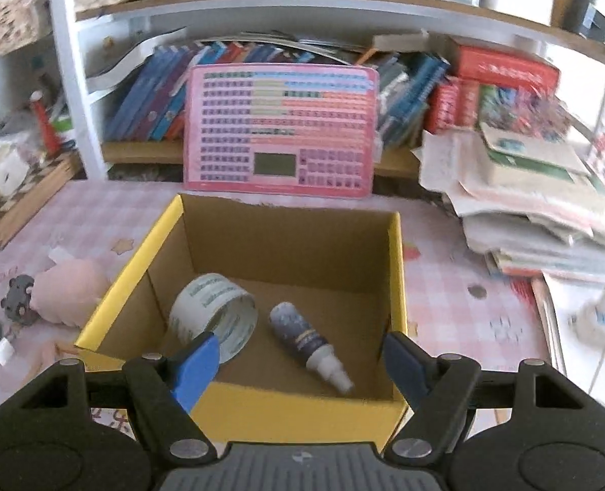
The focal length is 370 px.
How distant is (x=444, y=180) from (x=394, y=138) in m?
0.20

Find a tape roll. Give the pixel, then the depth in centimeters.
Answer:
[214, 312], 31.8 centimeters

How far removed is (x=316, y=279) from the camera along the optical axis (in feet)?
1.47

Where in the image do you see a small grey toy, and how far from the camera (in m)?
(19, 300), 0.368 m

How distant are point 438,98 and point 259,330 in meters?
0.49

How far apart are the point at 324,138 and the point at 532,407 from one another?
0.57 metres

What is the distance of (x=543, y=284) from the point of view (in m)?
0.44

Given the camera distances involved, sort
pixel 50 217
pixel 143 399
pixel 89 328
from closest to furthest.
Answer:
pixel 143 399, pixel 89 328, pixel 50 217

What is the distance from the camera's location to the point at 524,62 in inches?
21.61

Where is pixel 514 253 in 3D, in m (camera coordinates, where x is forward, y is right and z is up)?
(0.441, 0.278, -0.010)

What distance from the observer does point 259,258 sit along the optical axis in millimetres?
438

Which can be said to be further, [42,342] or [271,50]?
[271,50]

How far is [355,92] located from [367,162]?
0.12 metres

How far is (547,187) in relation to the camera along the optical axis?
44.3 centimetres

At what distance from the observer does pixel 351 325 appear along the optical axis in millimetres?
414

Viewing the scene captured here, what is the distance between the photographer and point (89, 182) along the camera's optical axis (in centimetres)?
67.0

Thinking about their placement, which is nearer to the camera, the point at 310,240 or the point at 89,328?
the point at 89,328

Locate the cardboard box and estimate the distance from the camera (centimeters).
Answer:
[285, 276], 45.3 centimeters

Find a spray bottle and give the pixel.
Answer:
[308, 345]

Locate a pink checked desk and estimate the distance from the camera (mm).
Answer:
[455,281], 468 mm

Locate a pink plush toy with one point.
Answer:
(67, 289)

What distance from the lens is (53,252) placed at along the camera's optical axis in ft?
1.43

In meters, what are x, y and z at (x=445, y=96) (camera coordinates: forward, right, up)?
(0.594, 0.250, 0.261)
